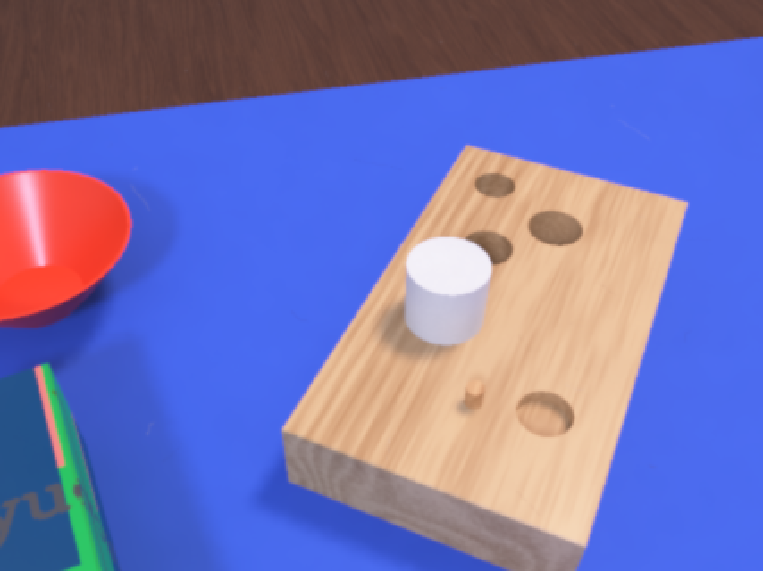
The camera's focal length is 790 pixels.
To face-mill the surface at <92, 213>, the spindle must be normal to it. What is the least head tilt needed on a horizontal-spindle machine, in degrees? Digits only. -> 39
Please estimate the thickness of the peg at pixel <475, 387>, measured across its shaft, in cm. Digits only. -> 0.6
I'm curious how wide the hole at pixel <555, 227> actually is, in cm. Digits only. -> 2.1
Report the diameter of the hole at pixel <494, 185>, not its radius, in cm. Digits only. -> 1.6
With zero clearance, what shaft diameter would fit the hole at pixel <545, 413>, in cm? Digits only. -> 1.8
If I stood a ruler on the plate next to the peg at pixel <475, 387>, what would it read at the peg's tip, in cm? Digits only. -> 0.7
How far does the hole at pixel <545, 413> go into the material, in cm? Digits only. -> 0.5
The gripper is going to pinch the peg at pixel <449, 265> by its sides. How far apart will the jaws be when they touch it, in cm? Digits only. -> 2.7
